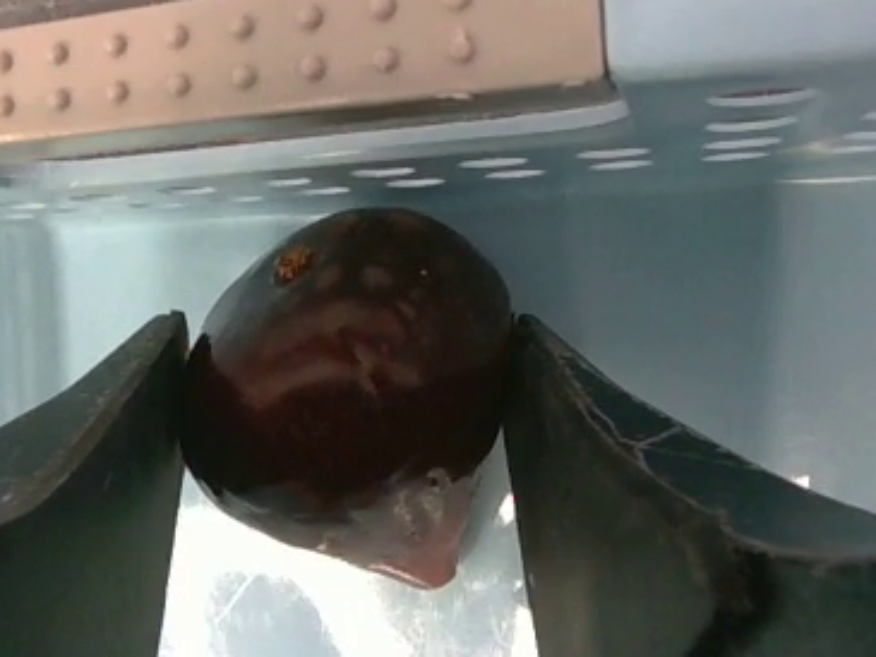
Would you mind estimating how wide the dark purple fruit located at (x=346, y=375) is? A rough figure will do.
0.04 m
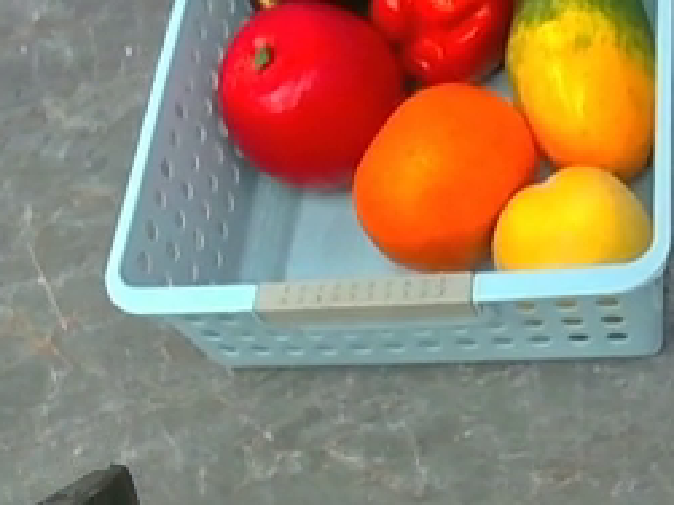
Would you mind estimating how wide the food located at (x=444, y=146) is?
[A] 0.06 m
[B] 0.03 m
A
